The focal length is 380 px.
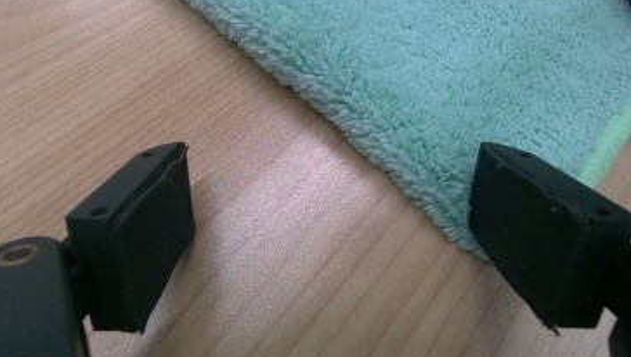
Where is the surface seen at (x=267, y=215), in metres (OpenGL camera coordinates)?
(-0.013, -0.010, -0.104)

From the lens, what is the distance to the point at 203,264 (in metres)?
0.10

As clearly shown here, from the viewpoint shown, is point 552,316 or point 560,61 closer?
point 552,316

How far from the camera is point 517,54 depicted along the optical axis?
110 millimetres

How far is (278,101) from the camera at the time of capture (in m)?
0.12

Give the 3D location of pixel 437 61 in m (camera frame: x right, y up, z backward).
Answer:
(0.034, 0.033, -0.106)

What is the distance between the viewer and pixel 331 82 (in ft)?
0.33

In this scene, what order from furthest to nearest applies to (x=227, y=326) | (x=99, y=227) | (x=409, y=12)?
(x=409, y=12) → (x=227, y=326) → (x=99, y=227)

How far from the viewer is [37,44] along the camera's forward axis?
0.12 m

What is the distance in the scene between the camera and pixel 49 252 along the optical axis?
0.06m

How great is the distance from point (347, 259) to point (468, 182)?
3.6 cm

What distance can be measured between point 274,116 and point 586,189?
3.16 inches

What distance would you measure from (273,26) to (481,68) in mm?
60

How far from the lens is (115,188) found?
6.8 centimetres

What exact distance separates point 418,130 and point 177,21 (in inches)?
3.57

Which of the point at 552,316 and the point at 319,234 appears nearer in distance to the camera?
the point at 552,316

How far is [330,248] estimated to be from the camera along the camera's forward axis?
10.1 cm

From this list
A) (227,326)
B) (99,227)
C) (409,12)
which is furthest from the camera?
(409,12)

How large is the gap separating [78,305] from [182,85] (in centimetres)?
7.7

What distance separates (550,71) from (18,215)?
15.5cm

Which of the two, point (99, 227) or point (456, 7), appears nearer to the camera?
point (99, 227)

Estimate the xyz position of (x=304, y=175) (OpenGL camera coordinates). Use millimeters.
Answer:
(-3, 1, -109)

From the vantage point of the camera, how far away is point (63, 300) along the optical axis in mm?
52
